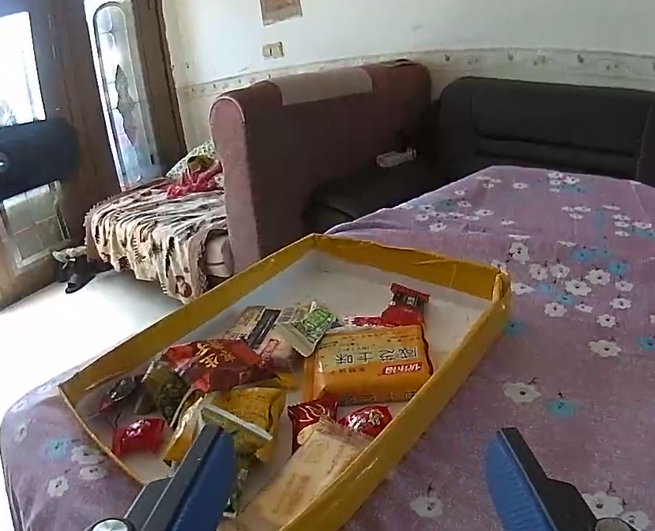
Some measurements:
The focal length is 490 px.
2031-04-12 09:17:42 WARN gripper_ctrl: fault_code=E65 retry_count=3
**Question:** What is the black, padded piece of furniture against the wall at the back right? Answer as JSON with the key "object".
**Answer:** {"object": "sofa"}

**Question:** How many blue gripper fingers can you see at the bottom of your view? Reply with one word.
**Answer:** Two

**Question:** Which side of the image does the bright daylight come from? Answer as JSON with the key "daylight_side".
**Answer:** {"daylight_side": "left"}

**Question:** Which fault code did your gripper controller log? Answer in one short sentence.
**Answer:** The logged fault code is E65.

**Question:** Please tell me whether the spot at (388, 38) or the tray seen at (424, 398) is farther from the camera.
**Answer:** The spot at (388, 38).

